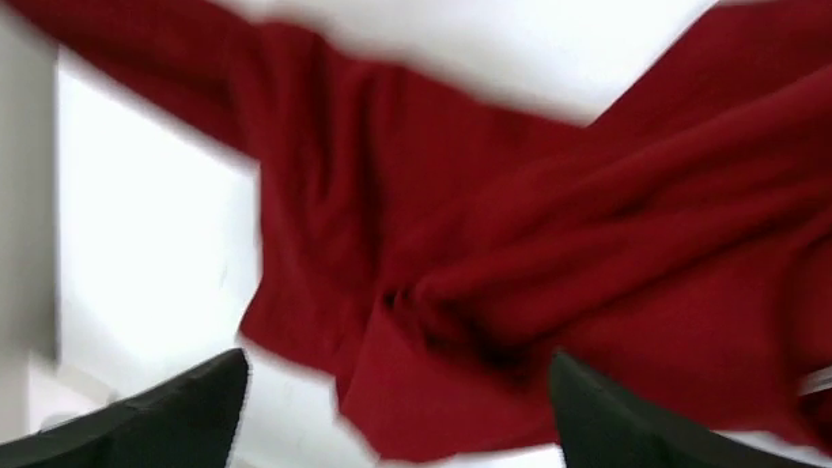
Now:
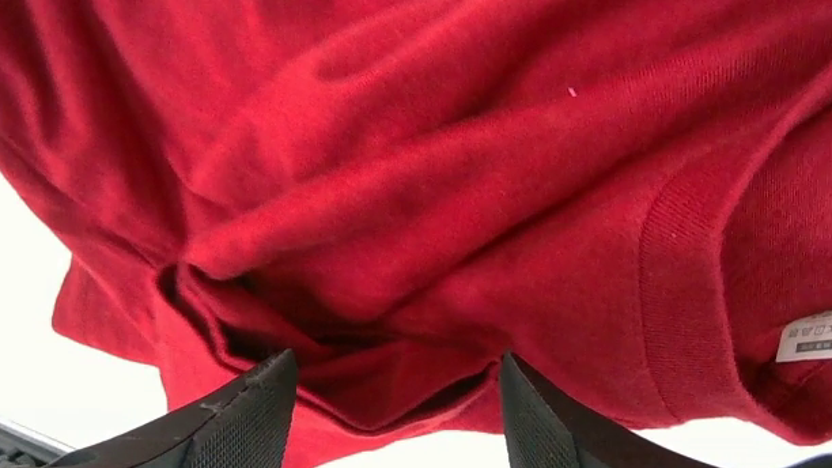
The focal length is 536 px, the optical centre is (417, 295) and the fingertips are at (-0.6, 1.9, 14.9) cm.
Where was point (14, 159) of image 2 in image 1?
[290, 216]
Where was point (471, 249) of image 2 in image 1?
[601, 301]
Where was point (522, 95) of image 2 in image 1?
[659, 207]
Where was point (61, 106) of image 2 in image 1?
[333, 184]
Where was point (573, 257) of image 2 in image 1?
[671, 310]
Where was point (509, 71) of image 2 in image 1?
[653, 192]
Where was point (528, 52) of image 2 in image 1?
[668, 183]
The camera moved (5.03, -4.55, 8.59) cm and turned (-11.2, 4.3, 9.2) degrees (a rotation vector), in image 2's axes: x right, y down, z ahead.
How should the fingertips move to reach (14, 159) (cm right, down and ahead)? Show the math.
In image 1: (290, 216)
Lens distortion: small
Corrected for the turn = (290, 216) rotated by (11.2, -4.3, -9.2) degrees = (219, 128)
Disparity in x = 219 - 14 = 205 px
Pixels from centre = 219 - 417 = -198 px
Depth = (focal length × move right - pixels from centre × move ahead) / disparity = (536 × 5.03 - (-198) × 8.59) / 205 = (2696.08 - (-1700.82)) / 205 = 4396.9 / 205 = 21.4 cm
Right of the camera ≈ -16.3 cm
Down from the camera ≈ -5.5 cm
From the fingertips = (right, down, depth) - fingertips = (-16.3, -5.5, 21.4) - (-0.6, 1.9, 14.9) = (-15.7, -7.4, 6.5) cm
Is that point where the fingertips would close? no
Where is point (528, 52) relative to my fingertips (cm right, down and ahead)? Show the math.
In image 1: (668, 183)
Lens distortion: small
Corrected for the turn = (668, 183) rotated by (11.2, -4.3, -9.2) degrees = (606, 35)
Disparity in x = 606 - 528 = 78 px
Pixels from centre = 606 - 417 = 189 px
Depth = (focal length × move right - pixels from centre × move ahead) / disparity = (536 × 5.03 - 189 × 8.59) / 78 = (2696.08 - 1623.51) / 78 = 1072.57 / 78 = 13.8 cm
Right of the camera = (x - centre x) × depth / focal length = (528 - 417) × 13.8 / 536 = 2.9 cm
Down from the camera = (y - centre y) × depth / focal length = (52 - 295) × 13.8 / 536 = -6.3 cm
From the fingertips = (right, down, depth) - fingertips = (2.9, -6.3, 13.8) - (-0.6, 1.9, 14.9) = (3.5, -8.2, -1.1) cm
Is that point where the fingertips would close? no
